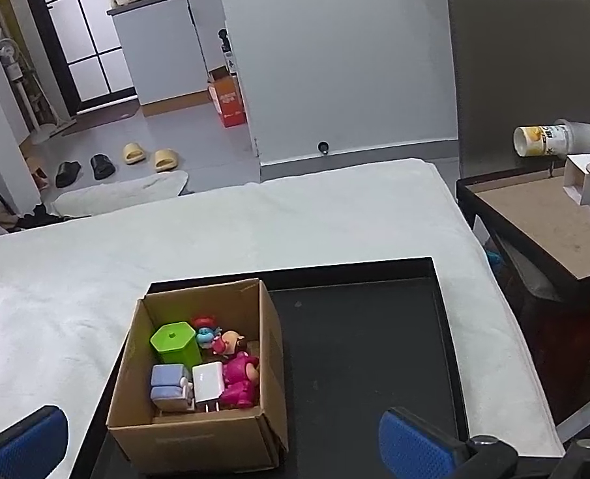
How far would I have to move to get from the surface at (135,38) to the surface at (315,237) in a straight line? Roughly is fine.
roughly 242 cm
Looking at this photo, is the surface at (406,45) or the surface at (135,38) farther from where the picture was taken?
Farther: the surface at (135,38)
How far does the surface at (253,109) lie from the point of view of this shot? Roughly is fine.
Maybe 180 cm.
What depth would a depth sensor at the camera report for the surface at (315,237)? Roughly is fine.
Roughly 77 cm from the viewpoint.
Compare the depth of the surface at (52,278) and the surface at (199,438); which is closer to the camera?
The surface at (199,438), it seems.
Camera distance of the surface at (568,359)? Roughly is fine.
Roughly 73 cm.
